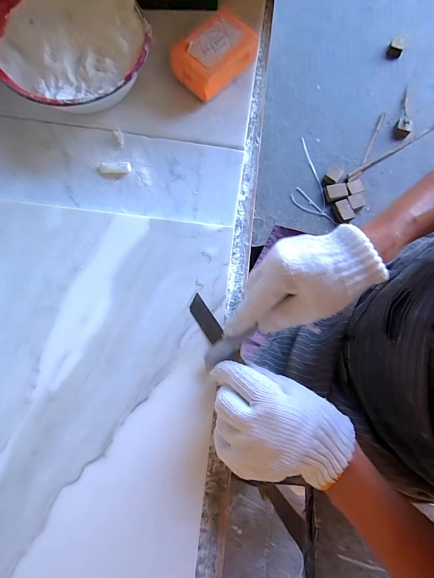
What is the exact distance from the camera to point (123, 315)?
0.287 meters

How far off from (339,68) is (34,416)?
1609 millimetres

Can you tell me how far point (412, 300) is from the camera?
0.928ft

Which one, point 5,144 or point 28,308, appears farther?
point 5,144

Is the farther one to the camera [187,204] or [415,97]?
[415,97]

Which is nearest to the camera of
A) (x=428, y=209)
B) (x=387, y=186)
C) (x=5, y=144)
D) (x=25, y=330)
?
(x=428, y=209)

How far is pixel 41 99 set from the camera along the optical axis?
305 millimetres

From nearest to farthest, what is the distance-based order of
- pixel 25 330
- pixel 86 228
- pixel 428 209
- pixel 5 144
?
pixel 428 209, pixel 25 330, pixel 86 228, pixel 5 144

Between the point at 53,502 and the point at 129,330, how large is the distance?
0.169 m

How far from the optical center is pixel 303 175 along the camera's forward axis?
119.6 cm

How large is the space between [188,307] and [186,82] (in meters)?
0.275

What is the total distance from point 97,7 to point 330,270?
389 mm

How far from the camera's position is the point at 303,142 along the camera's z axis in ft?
3.992

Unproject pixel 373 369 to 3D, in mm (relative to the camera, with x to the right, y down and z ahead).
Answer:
(175, 91, 297)

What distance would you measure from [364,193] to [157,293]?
1169mm

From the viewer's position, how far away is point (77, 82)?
321 mm

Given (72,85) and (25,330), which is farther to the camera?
(72,85)

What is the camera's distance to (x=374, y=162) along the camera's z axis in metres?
1.178

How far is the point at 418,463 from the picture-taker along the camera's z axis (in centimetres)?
26.5

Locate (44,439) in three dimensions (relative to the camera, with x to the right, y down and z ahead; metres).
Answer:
(-0.165, 0.145, 0.261)

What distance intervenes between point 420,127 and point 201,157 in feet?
4.409

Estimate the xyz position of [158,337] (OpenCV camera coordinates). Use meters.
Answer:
(-0.060, 0.051, 0.283)

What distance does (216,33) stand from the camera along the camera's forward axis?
345mm
